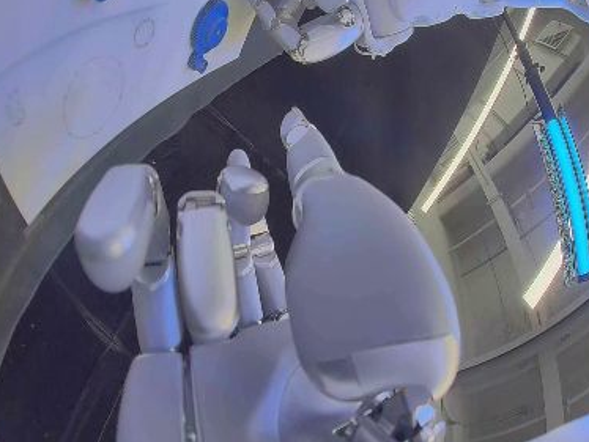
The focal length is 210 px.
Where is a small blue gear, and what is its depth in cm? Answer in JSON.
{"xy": [208, 29], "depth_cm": 21.3}
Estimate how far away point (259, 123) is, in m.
1.008
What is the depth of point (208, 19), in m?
0.205
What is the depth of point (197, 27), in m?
0.201
